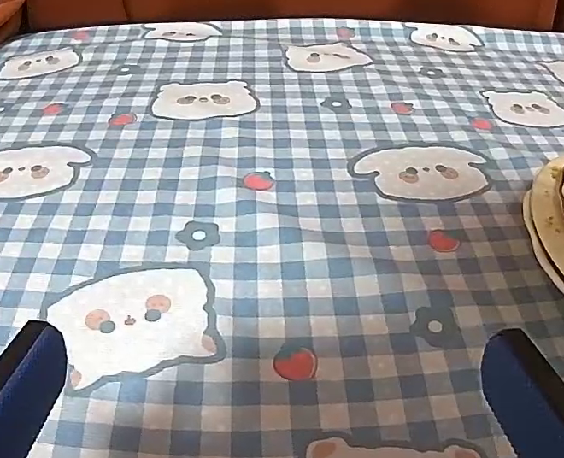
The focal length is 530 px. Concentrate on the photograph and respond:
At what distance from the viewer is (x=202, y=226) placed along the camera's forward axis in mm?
355

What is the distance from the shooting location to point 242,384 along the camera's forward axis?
265mm

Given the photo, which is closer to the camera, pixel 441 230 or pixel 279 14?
pixel 441 230

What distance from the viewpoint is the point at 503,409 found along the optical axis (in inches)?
4.04

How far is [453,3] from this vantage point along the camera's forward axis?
2.099ft

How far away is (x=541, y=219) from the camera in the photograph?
1.002 ft

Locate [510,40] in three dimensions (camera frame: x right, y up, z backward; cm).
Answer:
(31.4, 25.0, -63.5)

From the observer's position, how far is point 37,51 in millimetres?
576

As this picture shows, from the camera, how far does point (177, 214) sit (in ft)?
1.187

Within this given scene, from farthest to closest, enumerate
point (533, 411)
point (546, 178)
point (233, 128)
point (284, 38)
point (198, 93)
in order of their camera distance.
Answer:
point (284, 38), point (198, 93), point (233, 128), point (546, 178), point (533, 411)

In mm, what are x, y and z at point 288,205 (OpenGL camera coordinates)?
(5, 17, -373)

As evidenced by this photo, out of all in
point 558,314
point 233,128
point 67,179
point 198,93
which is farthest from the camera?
point 198,93

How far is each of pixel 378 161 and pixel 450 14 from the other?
0.366m

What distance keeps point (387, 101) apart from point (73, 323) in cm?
35.7

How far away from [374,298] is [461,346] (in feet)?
0.198

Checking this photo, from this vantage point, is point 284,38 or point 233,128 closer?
point 233,128

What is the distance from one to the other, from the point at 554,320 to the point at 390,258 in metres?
0.116

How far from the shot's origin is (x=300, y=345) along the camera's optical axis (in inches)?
11.23

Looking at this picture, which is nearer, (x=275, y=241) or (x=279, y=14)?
(x=275, y=241)

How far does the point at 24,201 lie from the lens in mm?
364

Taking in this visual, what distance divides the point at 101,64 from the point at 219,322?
383 mm

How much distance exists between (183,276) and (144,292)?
26mm

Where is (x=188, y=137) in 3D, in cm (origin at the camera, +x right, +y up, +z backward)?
(-7.9, 7.6, -43.6)
